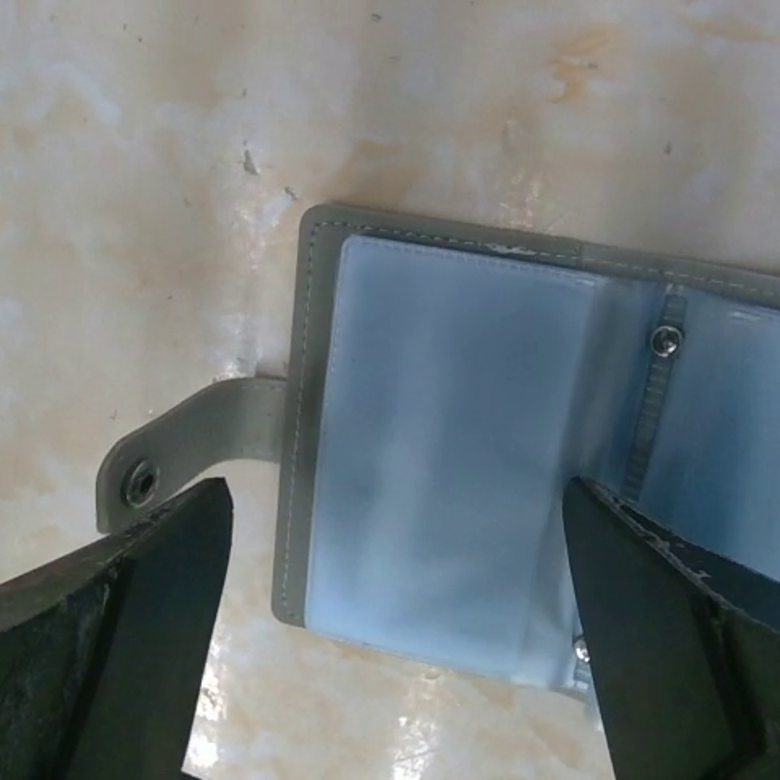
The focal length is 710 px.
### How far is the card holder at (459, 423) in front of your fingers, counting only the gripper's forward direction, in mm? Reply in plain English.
The approach-axis offset between the TCP and the card holder at (459, 423) is 9 millimetres.

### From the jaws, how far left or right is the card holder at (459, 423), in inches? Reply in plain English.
Compared with the fingertips, the card holder at (459, 423) sits off to the side by 0.5 inches right.

